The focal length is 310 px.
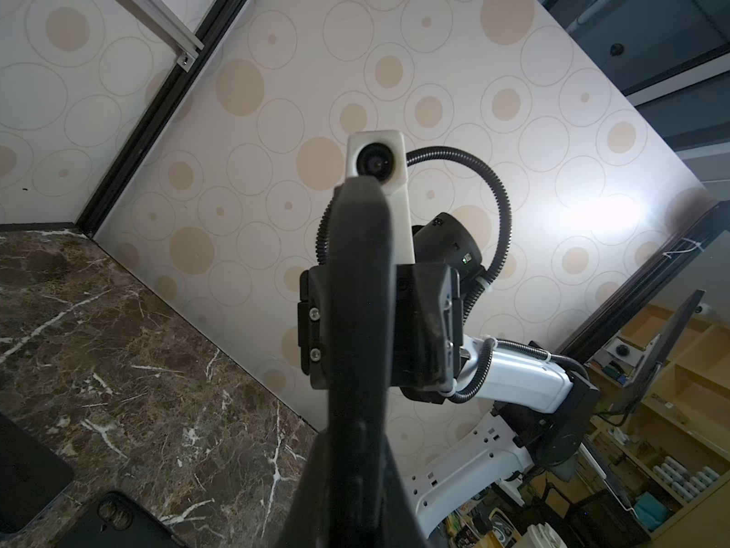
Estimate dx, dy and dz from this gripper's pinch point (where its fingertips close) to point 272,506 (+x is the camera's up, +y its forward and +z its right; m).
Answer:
(-0.290, 0.379, -0.140)

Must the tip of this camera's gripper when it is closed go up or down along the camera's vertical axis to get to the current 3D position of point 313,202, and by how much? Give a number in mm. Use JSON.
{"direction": "up", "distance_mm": 200}

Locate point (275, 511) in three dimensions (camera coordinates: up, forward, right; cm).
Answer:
(-34.6, 47.0, -14.1)

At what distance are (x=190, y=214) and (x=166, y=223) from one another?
59 mm

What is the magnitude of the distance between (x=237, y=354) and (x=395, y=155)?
2.283ft

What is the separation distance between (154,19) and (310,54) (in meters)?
0.279

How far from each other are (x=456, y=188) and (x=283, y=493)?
25.32 inches

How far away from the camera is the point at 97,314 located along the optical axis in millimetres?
488

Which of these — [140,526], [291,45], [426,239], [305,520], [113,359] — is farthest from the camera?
[291,45]

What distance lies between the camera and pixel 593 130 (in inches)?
26.39

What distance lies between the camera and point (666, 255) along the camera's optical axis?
69.9cm

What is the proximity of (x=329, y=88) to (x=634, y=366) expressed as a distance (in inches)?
33.60

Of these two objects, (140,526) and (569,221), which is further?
(569,221)

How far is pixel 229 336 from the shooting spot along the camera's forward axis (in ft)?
2.395

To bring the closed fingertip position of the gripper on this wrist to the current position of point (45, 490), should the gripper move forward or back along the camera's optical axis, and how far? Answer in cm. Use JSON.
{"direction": "forward", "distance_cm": 19.6}

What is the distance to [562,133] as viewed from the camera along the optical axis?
0.669 m

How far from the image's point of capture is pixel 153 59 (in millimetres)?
553

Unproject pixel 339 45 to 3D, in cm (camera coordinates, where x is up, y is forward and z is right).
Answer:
(44.2, 63.2, -5.4)

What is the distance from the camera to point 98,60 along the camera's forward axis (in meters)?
0.473

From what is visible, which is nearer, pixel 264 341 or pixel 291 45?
pixel 291 45

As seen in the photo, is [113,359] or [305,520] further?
[113,359]

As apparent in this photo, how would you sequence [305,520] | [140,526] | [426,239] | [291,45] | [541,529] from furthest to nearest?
[541,529]
[291,45]
[140,526]
[426,239]
[305,520]

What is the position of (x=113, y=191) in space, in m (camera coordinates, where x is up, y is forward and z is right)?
(0.169, 0.641, -0.553)

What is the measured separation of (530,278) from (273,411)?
2.073ft

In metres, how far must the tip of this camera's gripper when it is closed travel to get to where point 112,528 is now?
0.397

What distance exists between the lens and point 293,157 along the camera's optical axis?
0.666 m

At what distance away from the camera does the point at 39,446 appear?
30.9 cm
